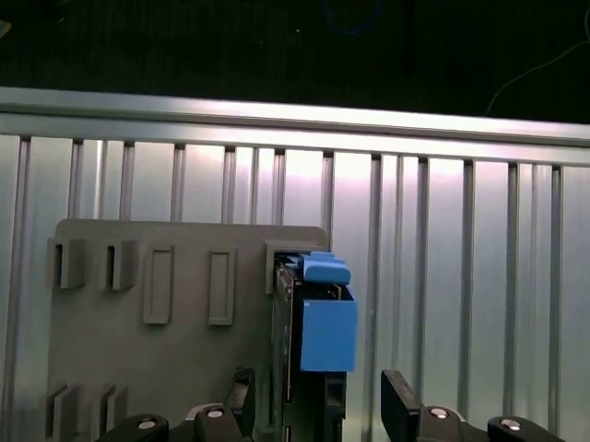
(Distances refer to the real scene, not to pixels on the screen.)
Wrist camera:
point-to-point distance the spot at [199, 176]–the spot at [260, 124]: 6.4 cm
point-to-point distance the spot at [223, 262]–the disk at [313, 322]: 15.2 cm
point-to-point distance the spot at [294, 313]–the spot at [94, 253]: 19.4 cm
point-to-point distance the spot at [371, 52]–the spot at [371, 120]: 93.9 cm
